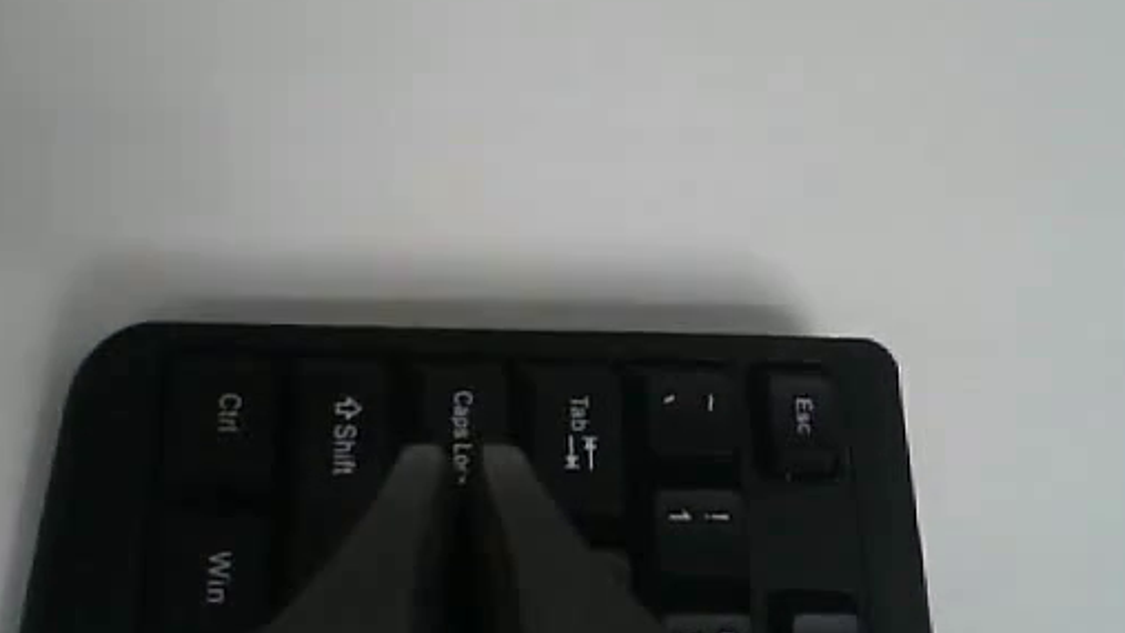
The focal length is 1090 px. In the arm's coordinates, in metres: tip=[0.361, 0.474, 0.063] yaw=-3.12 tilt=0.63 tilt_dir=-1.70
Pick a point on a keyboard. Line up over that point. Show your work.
Keyboard: at (731, 476)
Spot straight below the gripper: (401, 580)
Offset right in the picture ≈ 0.051 m
Offset up in the picture ≈ 0.018 m
Picture right, in the arm's axes = (cos(yaw), sin(yaw)) = (cos(-3.12), sin(-3.12)) = (-1.000, -0.022)
Picture up, in the arm's axes = (-sin(yaw), cos(yaw)) = (0.022, -1.000)
Move = offset right × picture right + offset up × picture up = 0.051 × (-1.000, -0.022) + 0.018 × (0.022, -1.000) = (-0.051, -0.019) m
New position = tip + move = (0.361, 0.474) + (-0.051, -0.019) = (0.310, 0.455) m
Length of the move = √((-0.051)² + (-0.019)²) = 0.054 m
Lined up before the move (within 0.02 m)? 0.054 ≥ 0.02, so no
